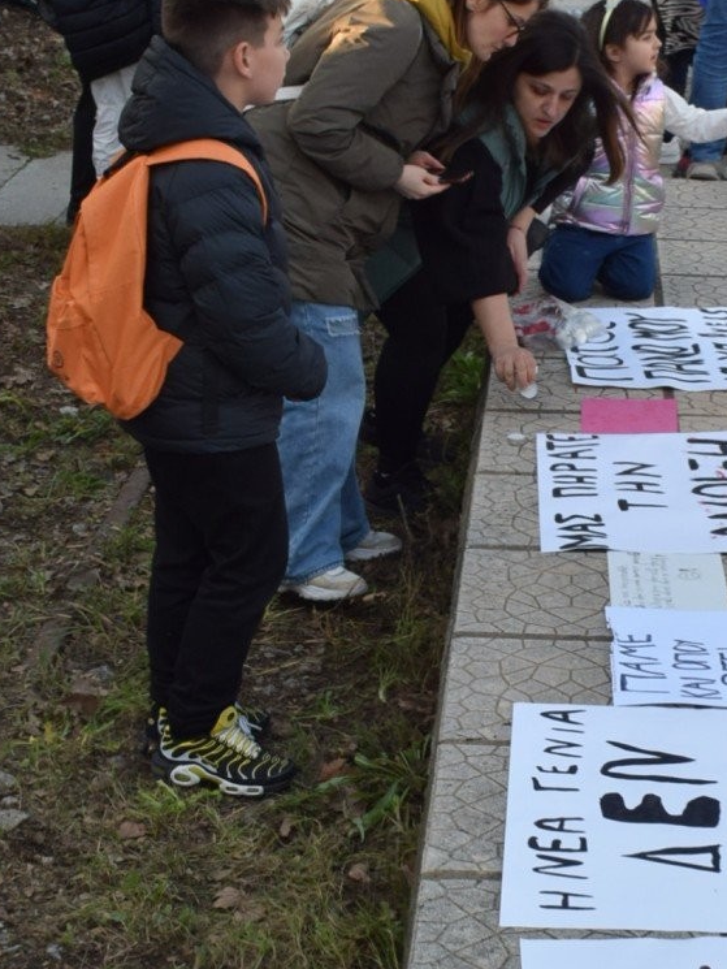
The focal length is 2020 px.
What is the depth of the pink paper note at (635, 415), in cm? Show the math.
Endpoints: (579, 415), (678, 414)
Actual size ≈ 28.1 cm
Size in pixels = sqrt((678 - 579)^2 + (415 - 414)^2) = 99 px
Distance from the camera = focal length * actual size / size in pixels = 2020 * 28.1 / 99 = 573.4 cm
